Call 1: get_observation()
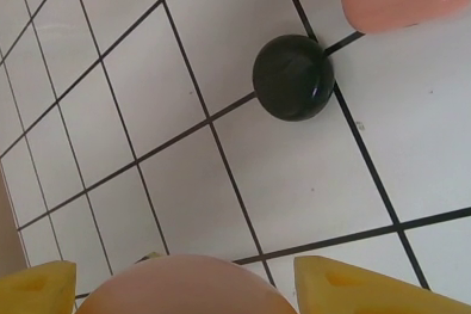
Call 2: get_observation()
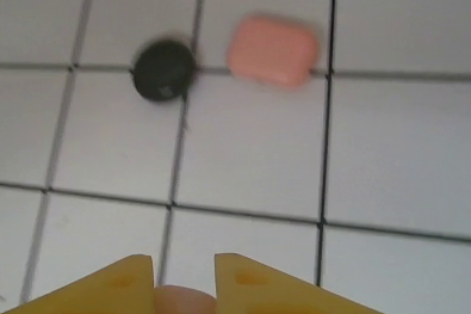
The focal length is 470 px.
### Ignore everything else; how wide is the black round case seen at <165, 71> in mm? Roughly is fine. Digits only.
47

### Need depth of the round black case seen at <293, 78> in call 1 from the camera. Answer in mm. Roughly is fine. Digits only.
258

